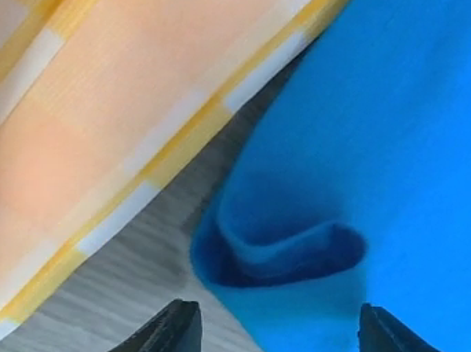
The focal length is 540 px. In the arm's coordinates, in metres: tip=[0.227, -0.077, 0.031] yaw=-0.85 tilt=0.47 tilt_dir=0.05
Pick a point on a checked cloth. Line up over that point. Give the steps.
Checked cloth: pixel (55, 95)
Spot straight below the gripper: (268, 295)
Offset right in the picture ≈ -0.046 m
Offset up in the picture ≈ 0.061 m
Picture right, in the arm's axes = (cos(yaw), sin(yaw)) = (cos(-0.85), sin(-0.85)) = (0.660, -0.751)
Picture up, in the arm's axes = (-sin(yaw), cos(yaw)) = (0.751, 0.660)
Move = offset right · picture right + offset up · picture up = -0.046 · (0.660, -0.751) + 0.061 · (0.751, 0.660) = (0.015, 0.075) m
New position = tip + move = (0.227, -0.077) + (0.015, 0.075) = (0.242, -0.002) m
Distance to move = √(0.015² + 0.075²) = 0.076 m
Lined up before the move (within 0.02 m)? 0.076 ≥ 0.02, so no
